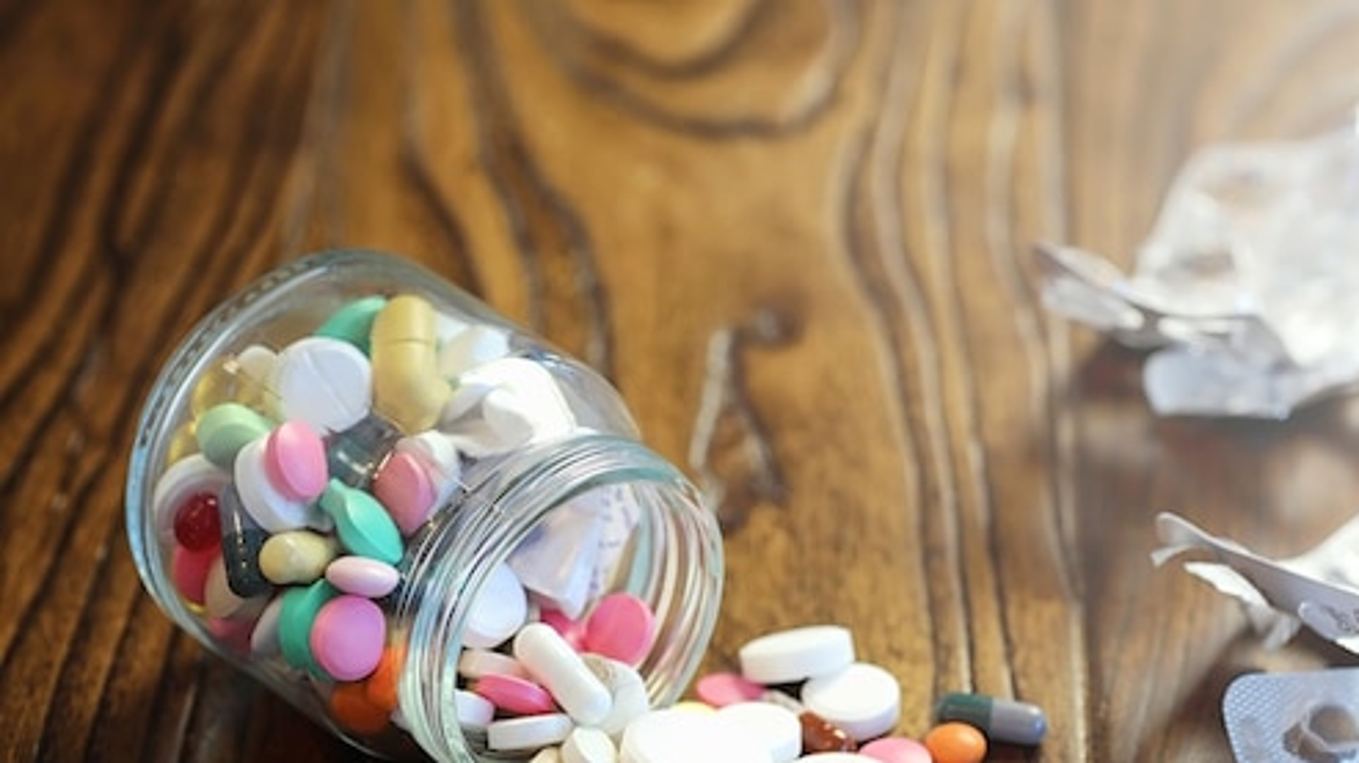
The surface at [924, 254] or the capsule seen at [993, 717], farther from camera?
surface at [924, 254]
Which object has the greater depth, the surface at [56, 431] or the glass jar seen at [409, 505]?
surface at [56, 431]
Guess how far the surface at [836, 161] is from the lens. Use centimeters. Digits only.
61.0
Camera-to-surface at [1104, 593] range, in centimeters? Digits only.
51.6
